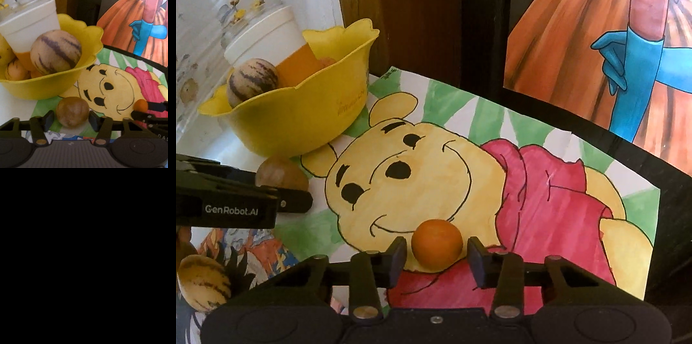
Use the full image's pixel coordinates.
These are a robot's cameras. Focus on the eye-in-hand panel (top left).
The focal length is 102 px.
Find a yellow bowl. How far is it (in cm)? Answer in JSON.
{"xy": [42, 87], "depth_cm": 11.3}
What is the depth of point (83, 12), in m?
0.36
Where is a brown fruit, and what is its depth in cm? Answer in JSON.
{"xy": [72, 111], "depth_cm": 12.7}
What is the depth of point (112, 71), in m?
0.24
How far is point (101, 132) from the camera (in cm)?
7.1
